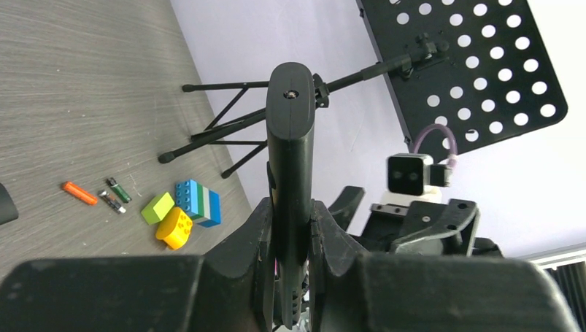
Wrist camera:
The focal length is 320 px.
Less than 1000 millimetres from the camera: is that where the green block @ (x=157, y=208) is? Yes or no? Yes.
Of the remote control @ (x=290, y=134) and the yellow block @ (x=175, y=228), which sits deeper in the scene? Of the remote control @ (x=290, y=134) and the yellow block @ (x=175, y=228), the one with the larger depth is the yellow block.
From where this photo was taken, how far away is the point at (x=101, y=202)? From where the picture was taken, the point at (x=101, y=202) is about 420 millimetres away.
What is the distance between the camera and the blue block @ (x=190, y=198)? Along the camera's viewing axis, the blue block @ (x=190, y=198) is 560 millimetres out.
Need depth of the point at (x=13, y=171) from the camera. The z-distance from the camera to the point at (x=13, y=171) is 329 millimetres.
